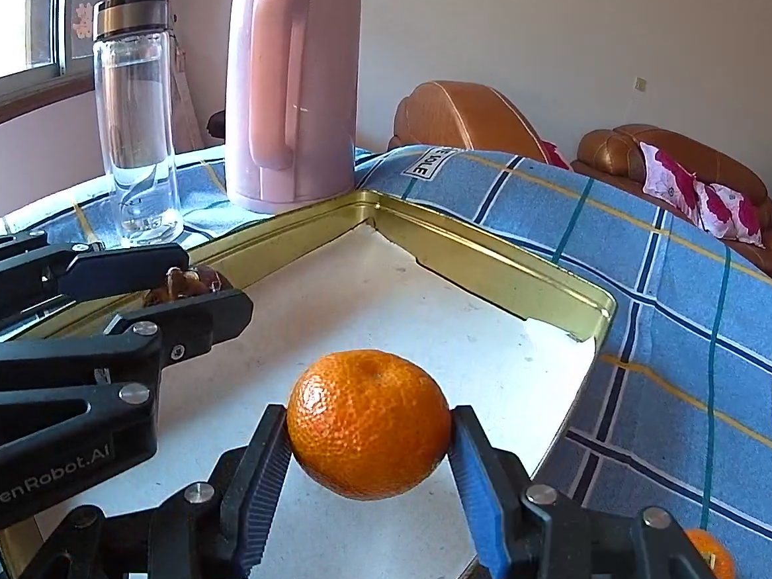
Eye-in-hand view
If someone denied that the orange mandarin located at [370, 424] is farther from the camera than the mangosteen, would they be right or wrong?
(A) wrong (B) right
(B)
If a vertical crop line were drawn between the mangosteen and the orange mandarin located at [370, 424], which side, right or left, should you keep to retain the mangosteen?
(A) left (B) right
(A)
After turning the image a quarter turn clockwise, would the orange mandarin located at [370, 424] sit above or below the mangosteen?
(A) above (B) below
(B)
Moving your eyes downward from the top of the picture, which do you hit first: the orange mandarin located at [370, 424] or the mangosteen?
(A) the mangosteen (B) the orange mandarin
(A)
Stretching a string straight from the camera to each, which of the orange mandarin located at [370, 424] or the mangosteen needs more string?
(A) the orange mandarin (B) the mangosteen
(B)
